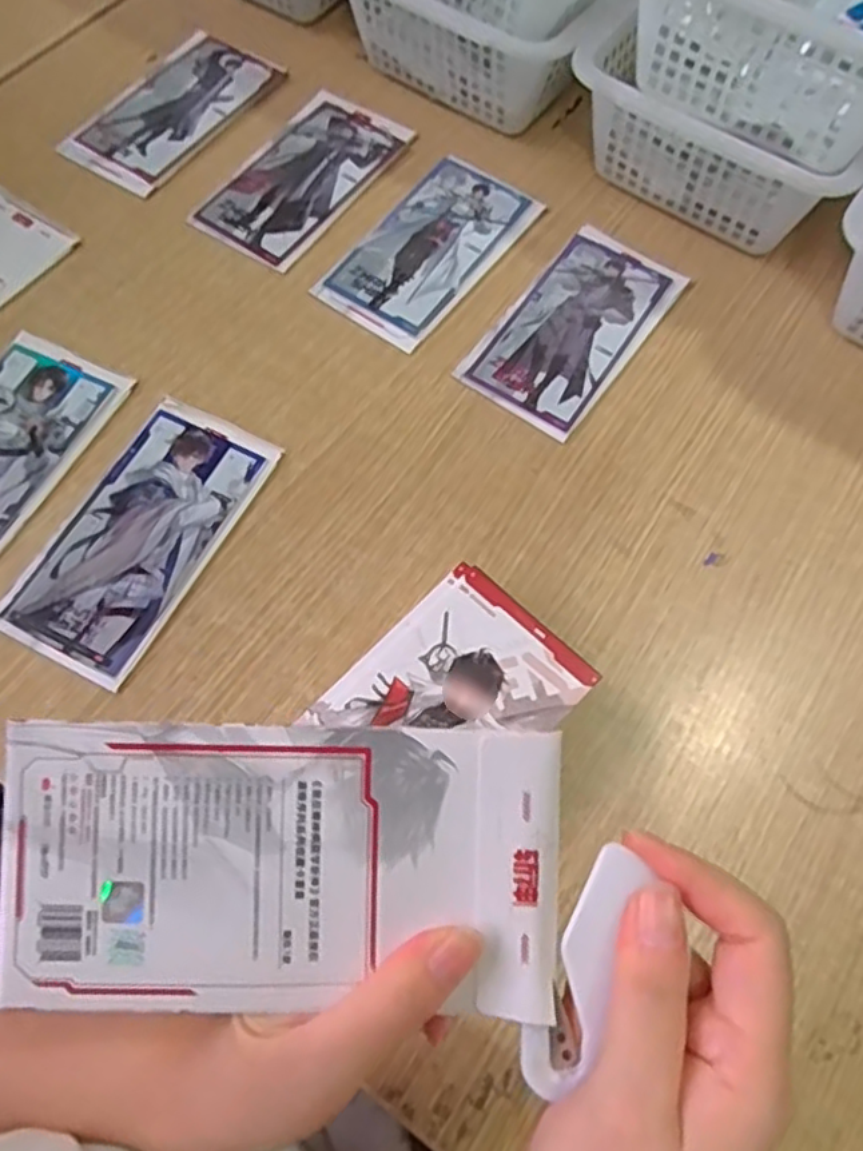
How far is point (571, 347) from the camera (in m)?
0.503
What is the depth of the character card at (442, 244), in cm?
52.8
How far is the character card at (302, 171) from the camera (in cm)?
54.9
